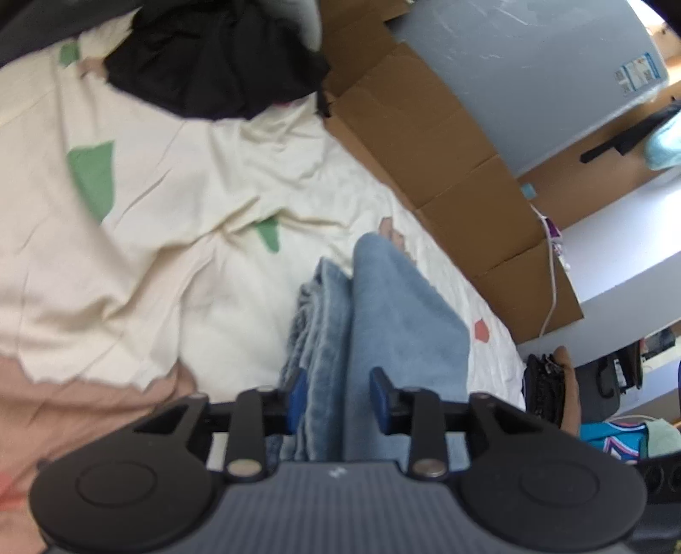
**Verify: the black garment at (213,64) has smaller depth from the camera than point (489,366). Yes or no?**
Yes

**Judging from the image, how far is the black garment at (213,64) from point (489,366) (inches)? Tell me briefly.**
Point (489,366) lies at a distance from the black garment at (213,64) of about 25.8 in.

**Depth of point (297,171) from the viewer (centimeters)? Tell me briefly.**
From the lens, point (297,171) is about 36.1 cm away.

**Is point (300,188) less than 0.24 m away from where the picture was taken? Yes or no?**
No

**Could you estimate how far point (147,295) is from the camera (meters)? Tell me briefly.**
The camera is separated from point (147,295) by 0.195 m.

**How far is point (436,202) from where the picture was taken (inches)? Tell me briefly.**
Looking through the camera, point (436,202) is about 24.9 in away.

